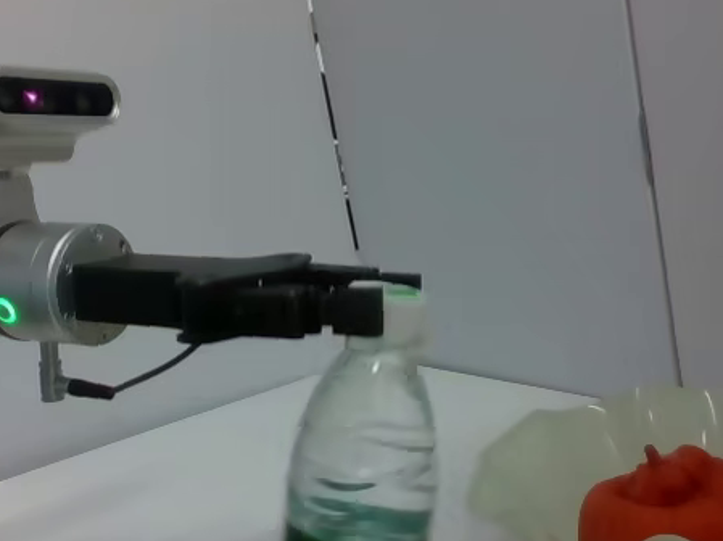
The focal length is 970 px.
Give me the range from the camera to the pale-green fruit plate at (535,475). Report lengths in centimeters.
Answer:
Approximately 53.7cm.
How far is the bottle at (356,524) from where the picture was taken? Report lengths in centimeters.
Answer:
Approximately 35.0cm.
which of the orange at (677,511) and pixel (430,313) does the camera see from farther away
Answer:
Pixel (430,313).
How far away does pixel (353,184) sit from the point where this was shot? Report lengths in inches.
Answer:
Approximately 39.0in.
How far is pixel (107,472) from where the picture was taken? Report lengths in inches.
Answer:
Approximately 32.2in.
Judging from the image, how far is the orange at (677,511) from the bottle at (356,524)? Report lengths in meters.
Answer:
Approximately 0.161m.
